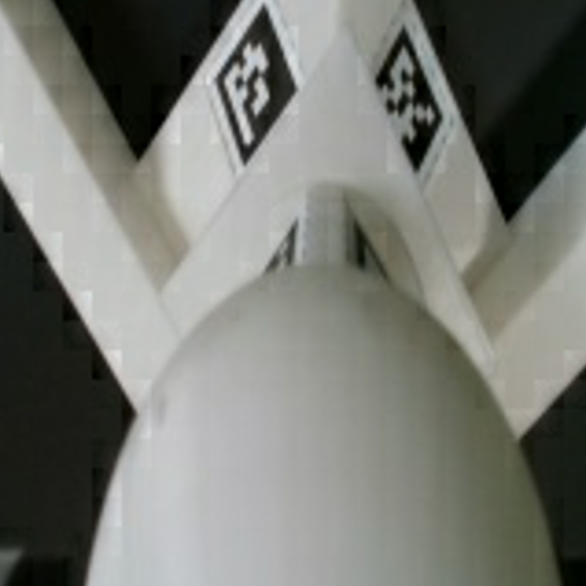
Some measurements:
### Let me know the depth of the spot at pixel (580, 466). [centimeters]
21.5 cm.

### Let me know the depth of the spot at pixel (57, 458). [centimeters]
21.5 cm.

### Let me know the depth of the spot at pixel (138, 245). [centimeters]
16.8 cm.

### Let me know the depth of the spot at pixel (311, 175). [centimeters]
12.6 cm.

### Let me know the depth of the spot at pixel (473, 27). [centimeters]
18.2 cm.

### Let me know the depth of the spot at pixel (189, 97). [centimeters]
17.7 cm.

